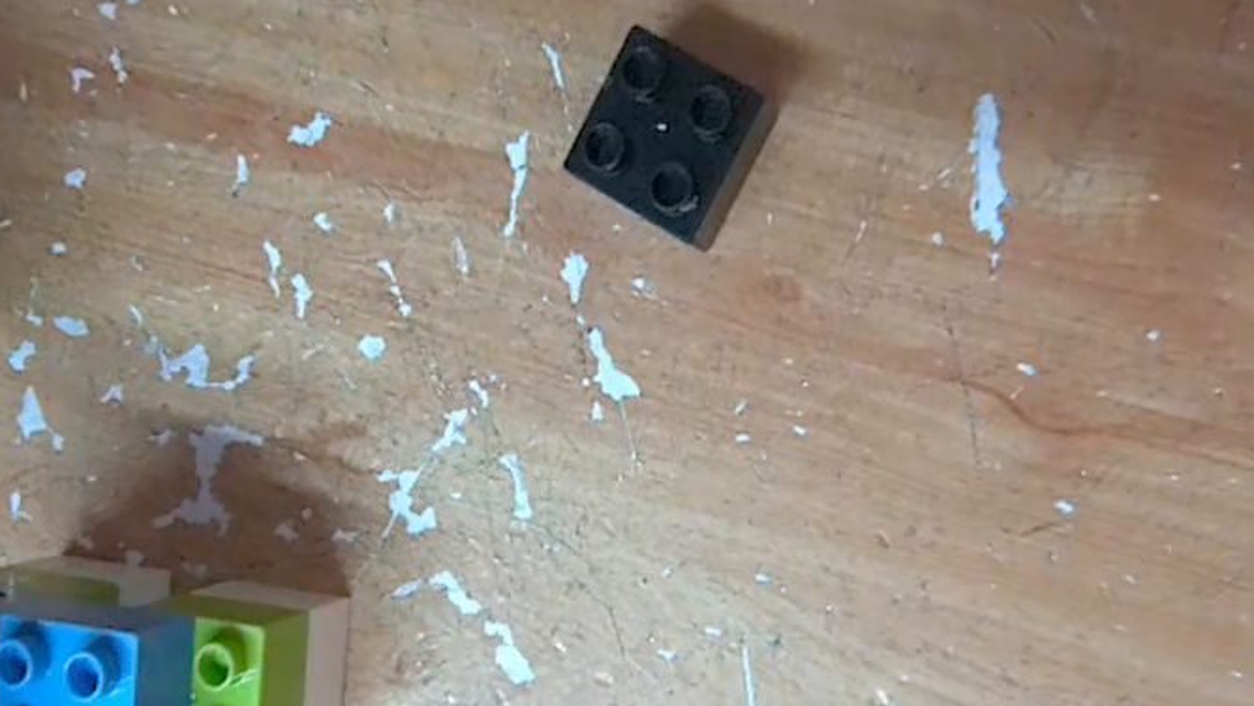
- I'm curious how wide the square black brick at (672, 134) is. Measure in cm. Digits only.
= 3.4
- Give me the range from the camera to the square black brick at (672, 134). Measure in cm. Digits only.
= 25.7
